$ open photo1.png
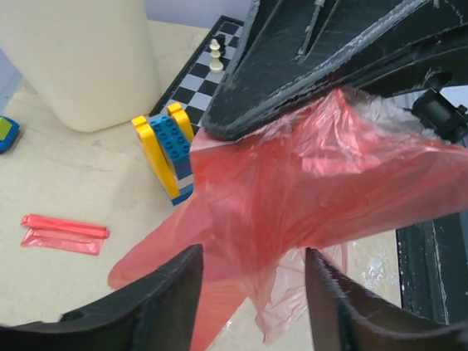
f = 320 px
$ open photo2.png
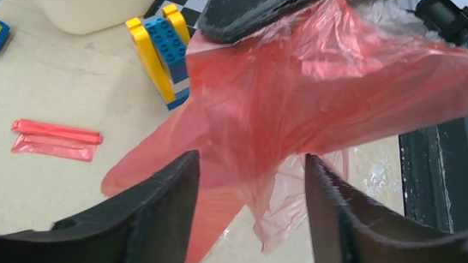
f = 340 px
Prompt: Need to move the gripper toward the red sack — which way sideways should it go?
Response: right

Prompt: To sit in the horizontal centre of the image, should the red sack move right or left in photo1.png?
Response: left

